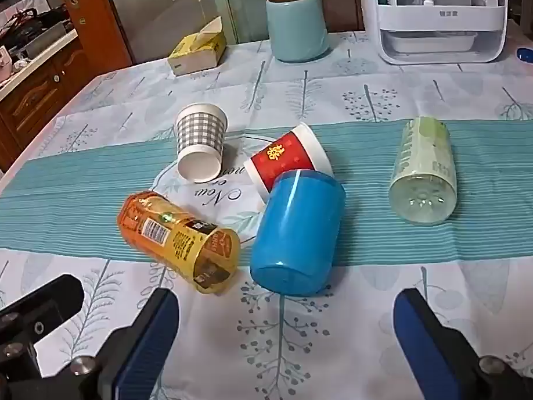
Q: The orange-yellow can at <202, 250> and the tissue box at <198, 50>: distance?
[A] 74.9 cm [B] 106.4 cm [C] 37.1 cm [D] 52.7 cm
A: [D] 52.7 cm
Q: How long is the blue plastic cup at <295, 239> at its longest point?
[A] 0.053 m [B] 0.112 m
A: [B] 0.112 m
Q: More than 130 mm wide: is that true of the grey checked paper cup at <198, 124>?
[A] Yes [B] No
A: [B] No
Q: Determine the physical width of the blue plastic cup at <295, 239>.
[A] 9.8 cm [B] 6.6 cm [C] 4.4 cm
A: [B] 6.6 cm
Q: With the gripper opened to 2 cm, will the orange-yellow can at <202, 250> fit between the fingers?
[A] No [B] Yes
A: [A] No
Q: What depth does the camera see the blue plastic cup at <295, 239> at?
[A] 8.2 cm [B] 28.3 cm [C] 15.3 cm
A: [B] 28.3 cm
